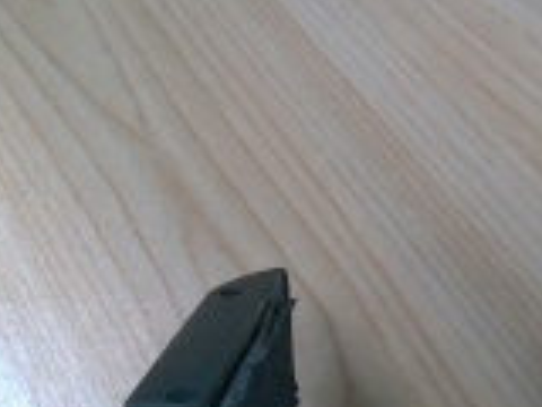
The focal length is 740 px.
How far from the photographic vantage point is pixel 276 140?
0.464ft

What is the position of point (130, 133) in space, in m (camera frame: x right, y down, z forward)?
(-0.025, -0.013, 0.148)

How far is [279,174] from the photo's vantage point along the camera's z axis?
0.137m

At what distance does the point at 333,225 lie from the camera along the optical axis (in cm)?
13.0

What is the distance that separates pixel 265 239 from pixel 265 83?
0.114 ft

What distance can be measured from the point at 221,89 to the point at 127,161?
0.074 ft

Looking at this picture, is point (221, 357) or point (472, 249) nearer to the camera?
point (221, 357)

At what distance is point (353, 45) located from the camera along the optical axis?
0.151 metres

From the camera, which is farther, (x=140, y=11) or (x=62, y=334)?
(x=140, y=11)

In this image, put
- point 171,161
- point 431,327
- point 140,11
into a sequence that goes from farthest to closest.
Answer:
point 140,11 > point 171,161 > point 431,327

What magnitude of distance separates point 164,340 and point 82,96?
55 mm

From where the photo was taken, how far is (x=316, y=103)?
0.145 meters

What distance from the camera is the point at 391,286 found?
0.122 meters

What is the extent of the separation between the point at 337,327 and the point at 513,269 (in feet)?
0.103

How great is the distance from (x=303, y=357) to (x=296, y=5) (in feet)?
0.253

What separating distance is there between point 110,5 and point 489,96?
0.082m

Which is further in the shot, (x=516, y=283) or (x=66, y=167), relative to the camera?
(x=66, y=167)

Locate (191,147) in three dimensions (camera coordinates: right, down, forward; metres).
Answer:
(-0.014, -0.010, 0.144)

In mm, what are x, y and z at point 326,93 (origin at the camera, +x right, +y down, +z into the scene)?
(11, -21, 146)

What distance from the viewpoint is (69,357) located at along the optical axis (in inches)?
4.96

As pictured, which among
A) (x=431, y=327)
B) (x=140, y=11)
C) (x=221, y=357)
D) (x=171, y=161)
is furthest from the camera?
(x=140, y=11)

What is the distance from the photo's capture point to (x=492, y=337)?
11.4 centimetres

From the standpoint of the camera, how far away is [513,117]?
0.136m
